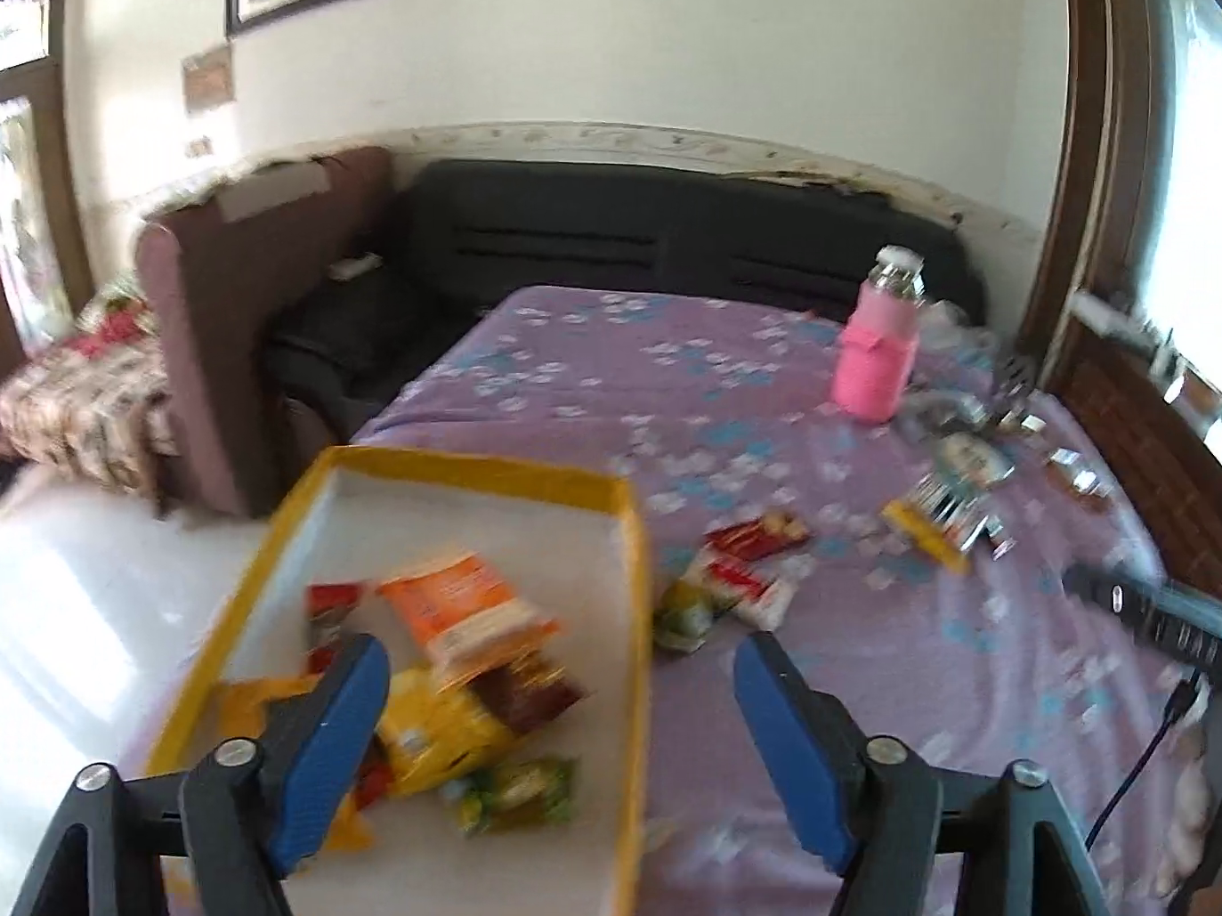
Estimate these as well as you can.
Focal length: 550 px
The orange cracker packet at (468, 619) — depth in centimetres? Return JSON.
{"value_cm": 27.0}
Work out how far the orange cracker packet at (468, 619) is from the yellow striped packet at (940, 521). Report lengths in centimetres. Return JSON.
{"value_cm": 35.2}
Do you know how wide the orange cracker packet at (468, 619) is in centimetres? Return JSON.
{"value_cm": 5.9}
Say the depth of the yellow striped packet at (940, 521). Report lengths in centimetres. Return JSON.
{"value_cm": 35.1}
